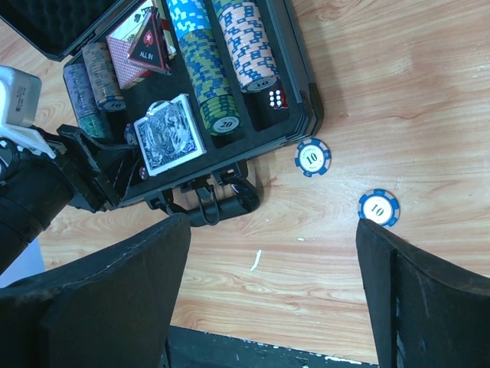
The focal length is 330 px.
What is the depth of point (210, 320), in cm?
45.9
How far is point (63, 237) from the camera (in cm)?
62.3
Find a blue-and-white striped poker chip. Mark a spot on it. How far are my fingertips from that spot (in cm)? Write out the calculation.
Where the fingertips would meet: pixel (271, 221), depth ≈ 14.9 cm
Blue-and-white striped poker chip: pixel (379, 207), depth ≈ 31.5 cm
Forward = object depth − fingertip depth = 31.5 − 14.9 = 16.6 cm
Right of the fingertips ≈ 9.7 cm
Down from the fingertips ≈ 0.6 cm
Straight-line distance = √(forward² + right² + down²) = √(16.6² + 9.7² + 0.6²) = 19.2 cm
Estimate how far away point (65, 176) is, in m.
0.30
